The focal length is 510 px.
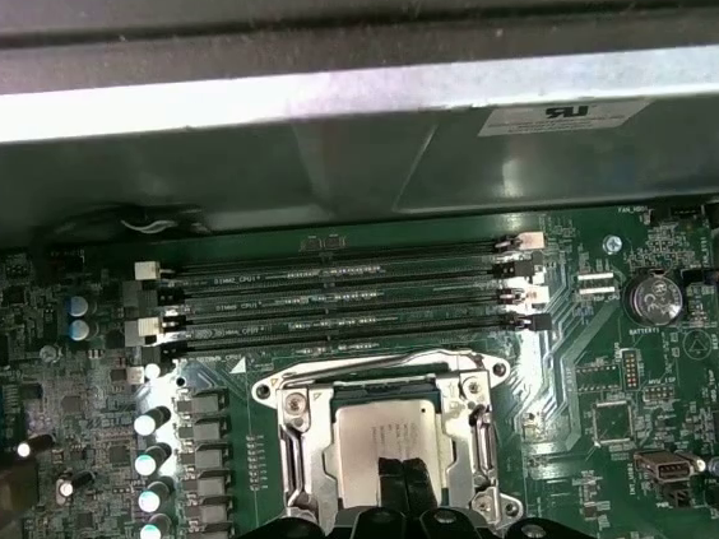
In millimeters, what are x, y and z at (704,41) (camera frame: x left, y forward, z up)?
(-39, 56, 26)

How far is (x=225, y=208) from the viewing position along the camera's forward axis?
0.551 feet

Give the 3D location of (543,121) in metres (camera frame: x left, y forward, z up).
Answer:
(-0.037, 0.099, 0.029)

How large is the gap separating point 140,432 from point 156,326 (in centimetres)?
4.3

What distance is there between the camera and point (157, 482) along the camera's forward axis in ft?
0.641

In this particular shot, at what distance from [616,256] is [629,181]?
48 millimetres

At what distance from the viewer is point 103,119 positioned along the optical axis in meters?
0.055

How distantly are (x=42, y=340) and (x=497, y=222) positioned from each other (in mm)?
187

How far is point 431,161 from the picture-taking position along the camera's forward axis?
0.124 m

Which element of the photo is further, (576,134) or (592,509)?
(592,509)

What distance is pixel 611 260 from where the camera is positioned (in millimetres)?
206

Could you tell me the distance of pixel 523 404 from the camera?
0.660ft

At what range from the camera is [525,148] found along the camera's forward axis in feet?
0.384

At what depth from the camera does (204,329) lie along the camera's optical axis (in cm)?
19.8

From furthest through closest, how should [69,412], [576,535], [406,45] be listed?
[69,412]
[576,535]
[406,45]

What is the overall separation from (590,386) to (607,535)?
6.1 centimetres

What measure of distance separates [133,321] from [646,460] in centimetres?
20.9

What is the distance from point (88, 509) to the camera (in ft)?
0.643

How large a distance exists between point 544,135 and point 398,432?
12.6 cm

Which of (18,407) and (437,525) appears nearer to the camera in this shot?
(437,525)

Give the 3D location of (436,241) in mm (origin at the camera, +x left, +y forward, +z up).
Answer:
(-31, 203, 11)

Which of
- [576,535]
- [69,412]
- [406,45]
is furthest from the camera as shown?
[69,412]

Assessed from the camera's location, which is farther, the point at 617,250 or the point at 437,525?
the point at 617,250
